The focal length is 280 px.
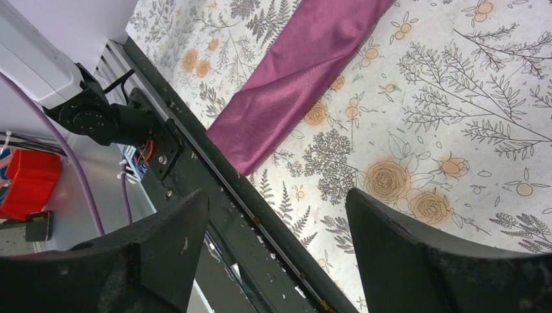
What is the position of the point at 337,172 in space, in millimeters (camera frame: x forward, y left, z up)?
(287, -60, -13)

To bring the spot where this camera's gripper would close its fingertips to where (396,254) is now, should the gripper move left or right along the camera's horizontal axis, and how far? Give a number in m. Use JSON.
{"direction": "right", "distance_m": 0.037}

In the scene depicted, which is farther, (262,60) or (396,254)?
(262,60)

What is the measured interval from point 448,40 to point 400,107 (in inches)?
2.67

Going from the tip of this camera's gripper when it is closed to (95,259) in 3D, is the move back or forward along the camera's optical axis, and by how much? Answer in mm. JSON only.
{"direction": "back", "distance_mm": 90}

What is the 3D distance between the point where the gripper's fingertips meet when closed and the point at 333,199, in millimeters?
149

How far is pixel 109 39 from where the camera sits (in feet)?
2.09

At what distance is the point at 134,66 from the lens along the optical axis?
22.43 inches

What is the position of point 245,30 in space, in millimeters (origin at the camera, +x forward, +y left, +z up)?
(386, 45, 178)

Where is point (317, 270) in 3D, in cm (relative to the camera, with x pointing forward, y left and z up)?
(29.0, -4.1, -11.4)

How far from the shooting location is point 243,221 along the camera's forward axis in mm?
348

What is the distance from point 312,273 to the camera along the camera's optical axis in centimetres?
29.3

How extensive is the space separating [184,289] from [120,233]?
1.57 inches

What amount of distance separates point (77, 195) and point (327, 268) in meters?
0.61

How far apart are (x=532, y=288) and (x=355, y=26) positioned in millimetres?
276

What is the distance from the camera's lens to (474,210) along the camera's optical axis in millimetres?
219

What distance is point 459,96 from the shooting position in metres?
0.23

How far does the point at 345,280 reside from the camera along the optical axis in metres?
0.27

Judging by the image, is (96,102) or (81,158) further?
(81,158)

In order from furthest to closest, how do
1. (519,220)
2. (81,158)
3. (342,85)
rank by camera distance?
(81,158), (342,85), (519,220)

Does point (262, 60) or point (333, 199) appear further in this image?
point (262, 60)

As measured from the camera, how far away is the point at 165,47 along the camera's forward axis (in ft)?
1.63

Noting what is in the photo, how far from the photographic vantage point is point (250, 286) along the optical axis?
329 mm

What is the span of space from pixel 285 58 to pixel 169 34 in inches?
11.23

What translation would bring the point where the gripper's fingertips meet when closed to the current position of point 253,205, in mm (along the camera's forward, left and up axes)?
(200, 30, -38)

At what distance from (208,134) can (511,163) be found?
30.5 cm

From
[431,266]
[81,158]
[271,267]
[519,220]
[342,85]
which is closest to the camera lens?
[431,266]
